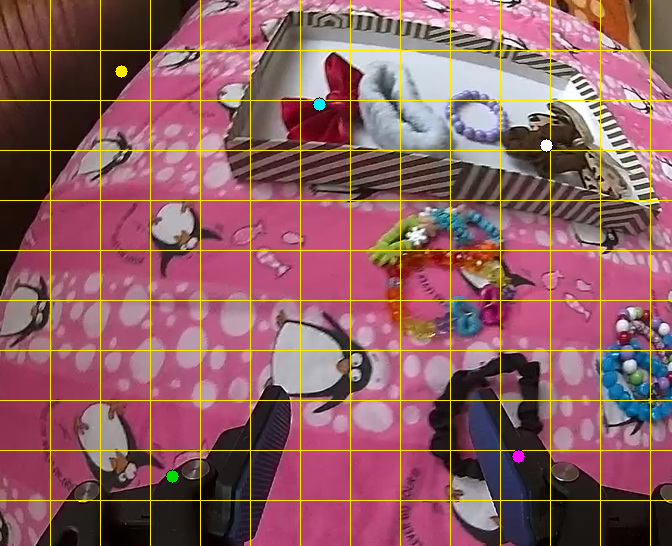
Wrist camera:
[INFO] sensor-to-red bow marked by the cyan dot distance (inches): 10.3
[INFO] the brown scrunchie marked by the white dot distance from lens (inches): 10.3
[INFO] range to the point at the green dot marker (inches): 2.9
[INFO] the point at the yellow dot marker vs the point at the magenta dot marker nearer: point at the magenta dot marker
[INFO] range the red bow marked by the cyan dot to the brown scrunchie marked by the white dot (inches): 6.9
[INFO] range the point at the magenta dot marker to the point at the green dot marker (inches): 3.2
